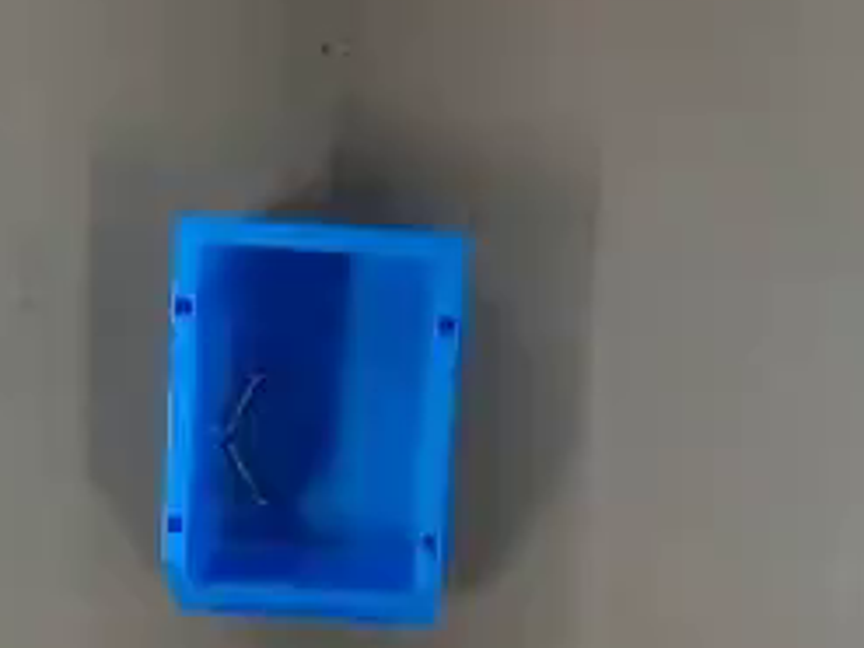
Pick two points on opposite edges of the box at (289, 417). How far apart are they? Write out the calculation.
Real span: about 11.4 cm
Edge pixels: (168, 410), (457, 429)
Span in pixels = sqrt((457 - 168)^2 + (429 - 410)^2) = 290 px
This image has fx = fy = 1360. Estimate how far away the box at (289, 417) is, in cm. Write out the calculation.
Depth = focal length * real span / span in pixels = 1360 * 11.4 / 290 = 53.5 cm
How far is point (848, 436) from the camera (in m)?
0.608
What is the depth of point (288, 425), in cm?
61.0
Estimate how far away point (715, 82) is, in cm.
58.7
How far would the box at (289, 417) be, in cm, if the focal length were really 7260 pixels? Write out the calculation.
Depth = focal length * real span / span in pixels = 7260 * 11.4 / 290 = 285.4 cm
